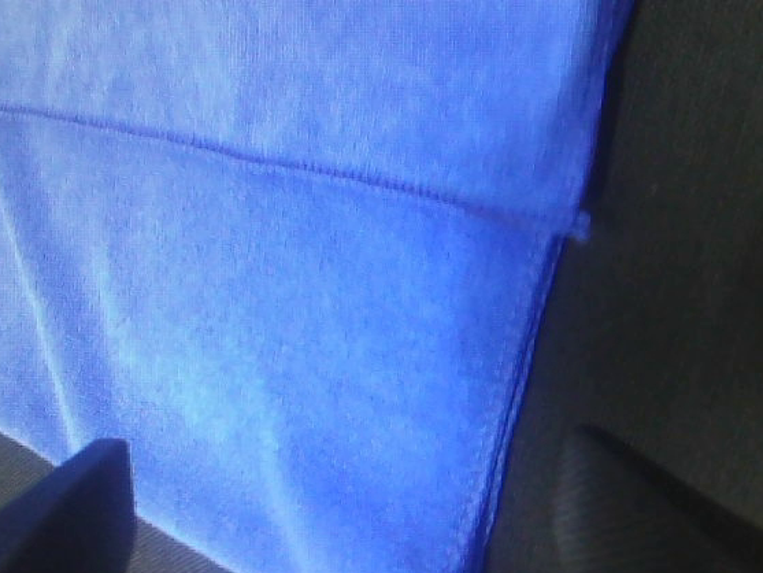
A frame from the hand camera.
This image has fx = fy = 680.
<question>Relative to where the hand is now, is the towel at pixel 256,274 left or right?</question>
<answer>Left, I think.</answer>
<question>What forward advance puts the fingertips level with the towel at pixel 256,274?</question>
<answer>About 10.5 cm.</answer>
<question>Along the tool's up/down axis, how far is the towel at pixel 256,274 from the gripper's pointing line?</question>
<answer>It's 0.4 cm up.</answer>
